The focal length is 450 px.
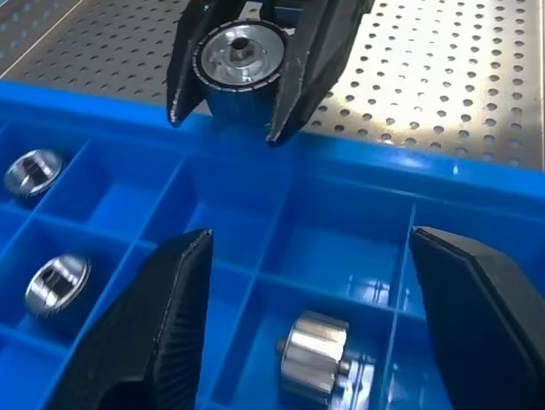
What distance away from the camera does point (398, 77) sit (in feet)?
1.038

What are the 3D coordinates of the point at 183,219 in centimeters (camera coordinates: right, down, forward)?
(-4.6, 0.8, 22.8)

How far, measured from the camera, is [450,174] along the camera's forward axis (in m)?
0.175

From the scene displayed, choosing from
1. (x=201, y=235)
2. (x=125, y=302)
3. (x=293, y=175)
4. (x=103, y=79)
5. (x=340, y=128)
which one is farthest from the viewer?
(x=103, y=79)

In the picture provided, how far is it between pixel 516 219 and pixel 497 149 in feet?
0.343

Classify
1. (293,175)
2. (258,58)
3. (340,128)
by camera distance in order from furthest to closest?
(340,128) > (293,175) > (258,58)

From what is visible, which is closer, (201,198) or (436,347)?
(436,347)

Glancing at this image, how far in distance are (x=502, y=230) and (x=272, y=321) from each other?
0.339ft

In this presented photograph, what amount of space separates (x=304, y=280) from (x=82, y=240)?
0.344 ft

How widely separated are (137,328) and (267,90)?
0.367ft

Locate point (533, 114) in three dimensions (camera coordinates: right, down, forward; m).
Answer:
(0.161, -0.056, 0.275)

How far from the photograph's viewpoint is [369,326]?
17.9 cm

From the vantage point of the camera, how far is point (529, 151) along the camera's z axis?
0.258m

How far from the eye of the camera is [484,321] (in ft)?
0.233

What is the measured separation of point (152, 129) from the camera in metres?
0.212

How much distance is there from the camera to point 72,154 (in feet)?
0.805

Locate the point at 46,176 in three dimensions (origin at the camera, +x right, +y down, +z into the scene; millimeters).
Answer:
(-124, -15, 239)

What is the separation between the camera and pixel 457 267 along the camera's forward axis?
81mm

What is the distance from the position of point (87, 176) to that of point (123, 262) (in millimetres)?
72

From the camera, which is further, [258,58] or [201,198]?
[201,198]

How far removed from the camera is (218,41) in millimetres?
168

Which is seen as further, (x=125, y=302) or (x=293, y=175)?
(x=293, y=175)

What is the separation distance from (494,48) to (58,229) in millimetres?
313
